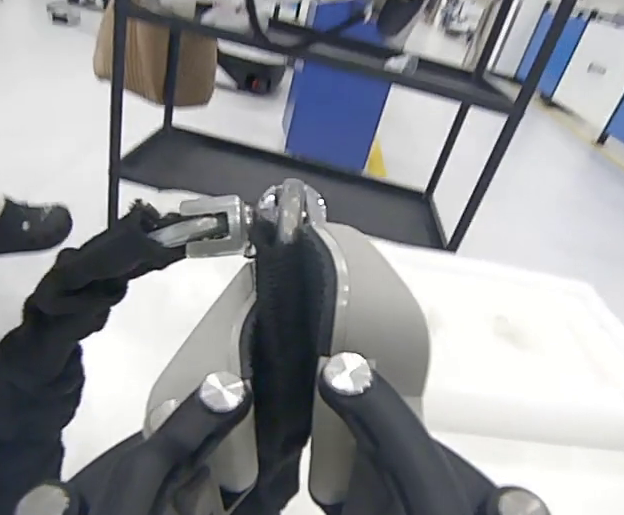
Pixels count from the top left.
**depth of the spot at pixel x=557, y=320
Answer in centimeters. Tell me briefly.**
The spot at pixel x=557, y=320 sits 50.1 cm from the camera.

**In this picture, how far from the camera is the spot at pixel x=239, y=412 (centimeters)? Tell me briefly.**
The z-distance from the camera to the spot at pixel x=239, y=412 is 8.5 cm.

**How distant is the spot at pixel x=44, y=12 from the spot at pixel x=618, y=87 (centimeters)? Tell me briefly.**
Straight-line distance, the spot at pixel x=618, y=87 to the spot at pixel x=44, y=12: 479.2 cm.

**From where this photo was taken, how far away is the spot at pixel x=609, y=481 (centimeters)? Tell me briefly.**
Looking through the camera, the spot at pixel x=609, y=481 is about 38.5 cm away.

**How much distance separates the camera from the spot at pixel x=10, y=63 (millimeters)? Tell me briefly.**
Looking through the camera, the spot at pixel x=10, y=63 is about 2509 mm away.

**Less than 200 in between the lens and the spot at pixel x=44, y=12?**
yes

